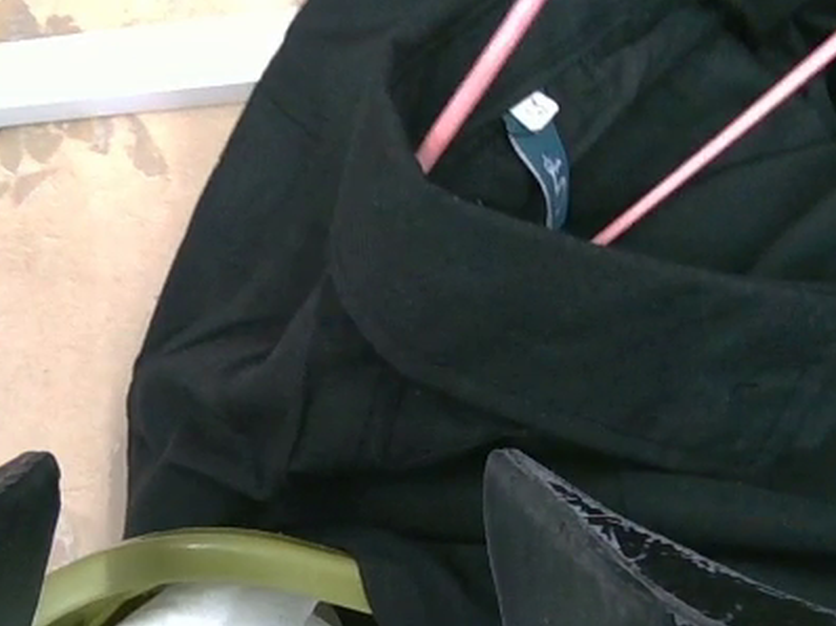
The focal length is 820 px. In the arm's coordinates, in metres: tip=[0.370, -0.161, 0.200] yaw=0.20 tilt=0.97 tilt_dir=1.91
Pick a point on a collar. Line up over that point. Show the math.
Collar: pixel (578, 311)
Going straight down, the gripper lands at: (317, 468)
Error right in the image ≈ 0.058 m
Error up in the image ≈ 0.032 m
Image right, in the arm's axes = (cos(yaw), sin(yaw)) = (cos(0.20), sin(0.20)) = (0.980, 0.199)
Image up, in the arm's axes = (-sin(yaw), cos(yaw)) = (-0.199, 0.980)
Move = error right × image right + error up × image up = 0.058 × (0.980, 0.199) + 0.032 × (-0.199, 0.980) = (0.050, 0.043) m
New position = tip + move = (0.370, -0.161) + (0.050, 0.043) = (0.420, -0.118) m
Distance to move = √(0.050² + 0.043²) = 0.066 m
Already lined up (within 0.02 m)? 0.066 ≥ 0.02, so no
